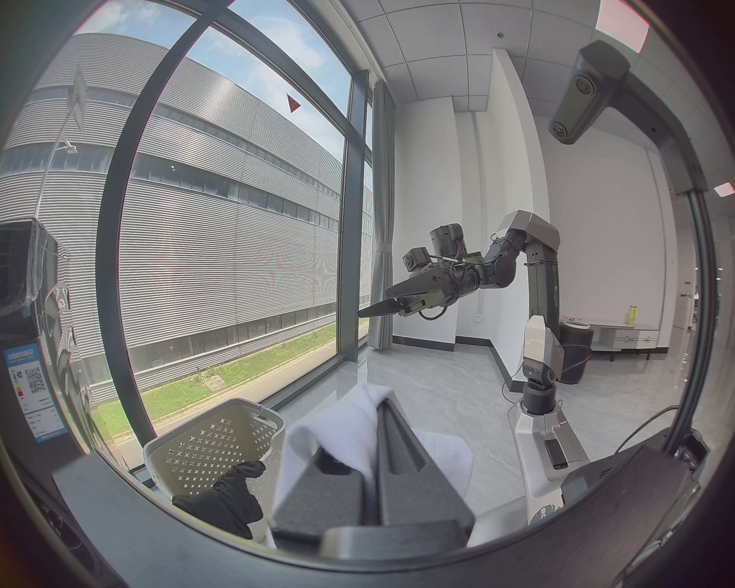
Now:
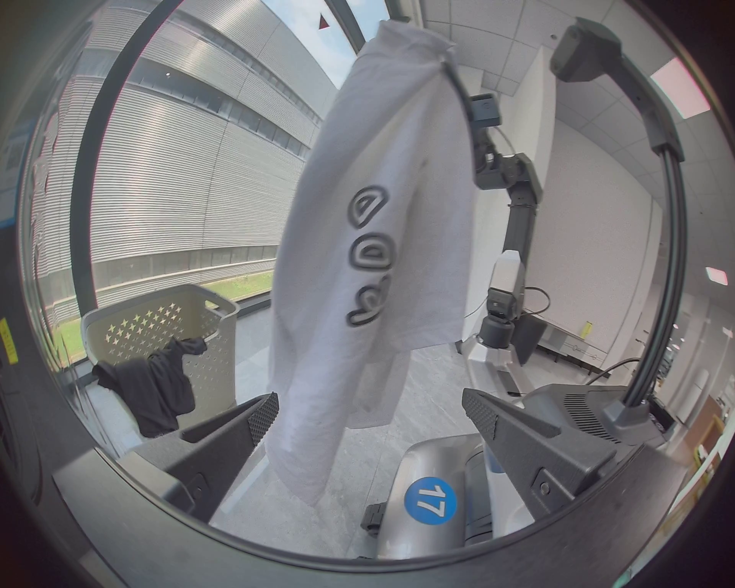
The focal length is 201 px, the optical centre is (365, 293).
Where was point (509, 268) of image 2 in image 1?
[537, 338]
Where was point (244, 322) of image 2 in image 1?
[290, 410]
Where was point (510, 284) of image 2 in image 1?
[541, 354]
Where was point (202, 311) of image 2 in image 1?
[251, 421]
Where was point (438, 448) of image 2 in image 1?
[500, 516]
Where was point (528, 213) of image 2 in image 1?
[546, 268]
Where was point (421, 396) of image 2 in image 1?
[479, 453]
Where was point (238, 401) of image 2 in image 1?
hidden
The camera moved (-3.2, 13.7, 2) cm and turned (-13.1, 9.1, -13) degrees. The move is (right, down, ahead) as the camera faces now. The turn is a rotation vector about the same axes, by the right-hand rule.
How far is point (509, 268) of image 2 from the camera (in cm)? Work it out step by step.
In image 1: (537, 338)
Lens distortion: too large to triangulate
Estimated depth: about 39.0 cm
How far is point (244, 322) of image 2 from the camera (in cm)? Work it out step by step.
In image 1: (290, 410)
Lens distortion: too large to triangulate
Estimated depth: about 96.5 cm
